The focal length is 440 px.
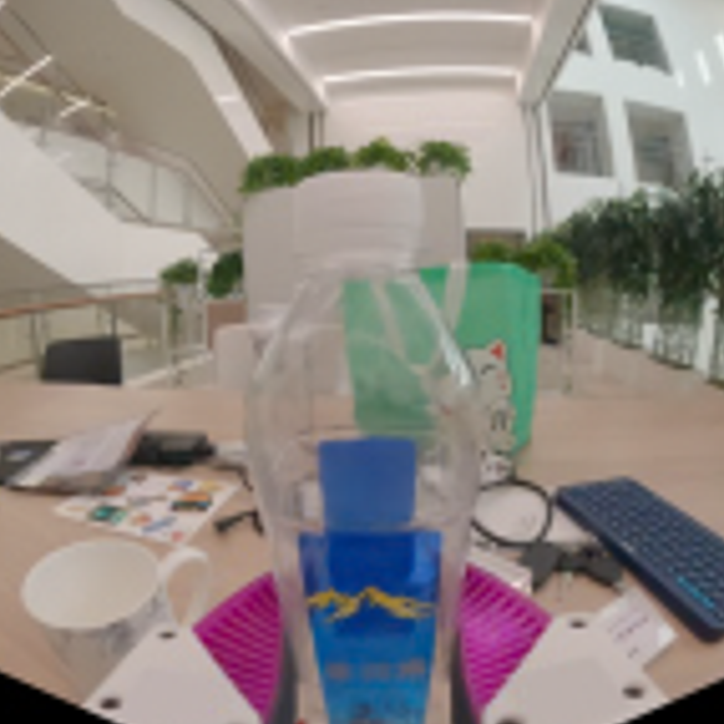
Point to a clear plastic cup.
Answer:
(372,534)

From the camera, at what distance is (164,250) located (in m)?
5.186

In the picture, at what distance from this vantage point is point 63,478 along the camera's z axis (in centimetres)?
49.0

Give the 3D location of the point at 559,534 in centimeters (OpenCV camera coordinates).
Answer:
(19.2, 16.5, 37.6)

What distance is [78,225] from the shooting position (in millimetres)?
3833

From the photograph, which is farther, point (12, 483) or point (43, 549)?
point (12, 483)

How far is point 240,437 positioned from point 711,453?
0.769 metres

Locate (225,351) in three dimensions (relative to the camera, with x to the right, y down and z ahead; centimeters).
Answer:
(-35.7, -2.9, 112.0)

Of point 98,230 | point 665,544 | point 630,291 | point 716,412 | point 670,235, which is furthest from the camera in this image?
point 98,230

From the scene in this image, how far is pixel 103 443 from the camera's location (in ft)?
1.935

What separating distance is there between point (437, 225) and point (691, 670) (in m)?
2.953

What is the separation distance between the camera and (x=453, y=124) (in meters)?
7.183

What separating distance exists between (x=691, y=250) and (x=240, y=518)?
3454 millimetres

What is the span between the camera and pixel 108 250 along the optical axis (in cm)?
426.3

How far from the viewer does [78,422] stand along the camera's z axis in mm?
796

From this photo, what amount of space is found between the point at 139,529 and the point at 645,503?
1.785 ft

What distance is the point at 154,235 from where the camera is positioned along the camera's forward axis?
504.9 cm

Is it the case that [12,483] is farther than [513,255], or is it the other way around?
[513,255]

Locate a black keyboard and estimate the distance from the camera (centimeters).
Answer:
(670, 554), 28.9 centimeters
